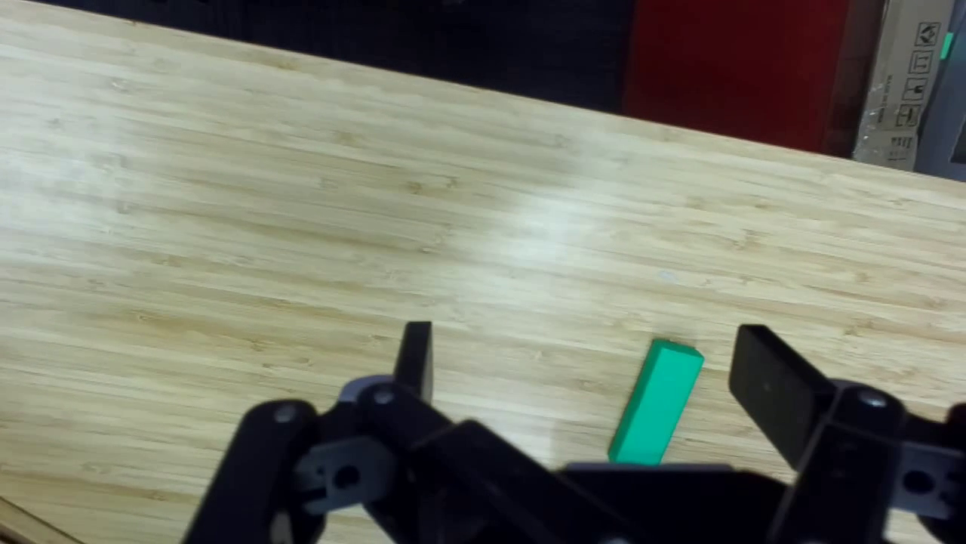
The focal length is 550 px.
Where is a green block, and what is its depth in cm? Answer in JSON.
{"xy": [672, 361], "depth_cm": 33.9}
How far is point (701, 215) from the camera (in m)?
0.335
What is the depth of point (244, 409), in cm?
36.1
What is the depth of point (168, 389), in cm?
35.5
